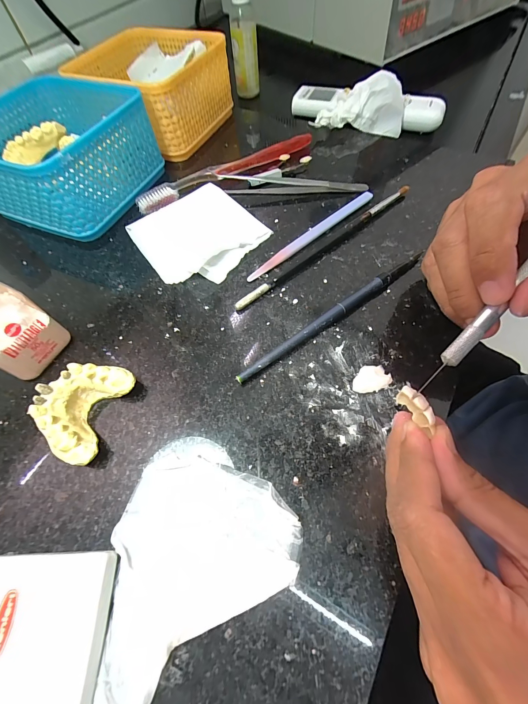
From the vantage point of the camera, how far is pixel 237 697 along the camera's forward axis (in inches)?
4.50

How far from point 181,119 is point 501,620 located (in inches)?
15.26

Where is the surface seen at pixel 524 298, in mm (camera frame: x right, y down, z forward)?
(112, -23, 124)

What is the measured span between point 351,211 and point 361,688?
28.9 centimetres

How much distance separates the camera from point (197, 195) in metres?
0.26

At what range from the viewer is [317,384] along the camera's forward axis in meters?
0.18

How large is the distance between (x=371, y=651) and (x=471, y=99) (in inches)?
33.24

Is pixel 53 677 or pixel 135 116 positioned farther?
pixel 135 116

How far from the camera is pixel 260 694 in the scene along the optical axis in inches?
4.50

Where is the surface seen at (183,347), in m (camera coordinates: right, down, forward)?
(-0.054, -0.003, 0.194)

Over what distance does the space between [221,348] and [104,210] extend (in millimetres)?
169

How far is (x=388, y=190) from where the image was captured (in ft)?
0.86

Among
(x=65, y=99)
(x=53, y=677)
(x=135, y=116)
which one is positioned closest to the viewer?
(x=53, y=677)

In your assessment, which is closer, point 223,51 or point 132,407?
point 132,407

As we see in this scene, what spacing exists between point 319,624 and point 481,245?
0.18 meters

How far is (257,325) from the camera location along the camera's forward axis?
20.0cm

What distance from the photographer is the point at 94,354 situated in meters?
0.20

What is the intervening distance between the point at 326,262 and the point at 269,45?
49.6 centimetres

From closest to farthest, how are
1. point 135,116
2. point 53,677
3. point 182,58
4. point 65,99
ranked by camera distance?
point 53,677, point 135,116, point 65,99, point 182,58

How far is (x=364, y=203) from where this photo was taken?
252 mm

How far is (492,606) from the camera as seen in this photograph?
8.5cm

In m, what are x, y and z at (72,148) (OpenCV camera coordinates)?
(-0.138, -0.147, 0.207)

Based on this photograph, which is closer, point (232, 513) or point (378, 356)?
point (232, 513)
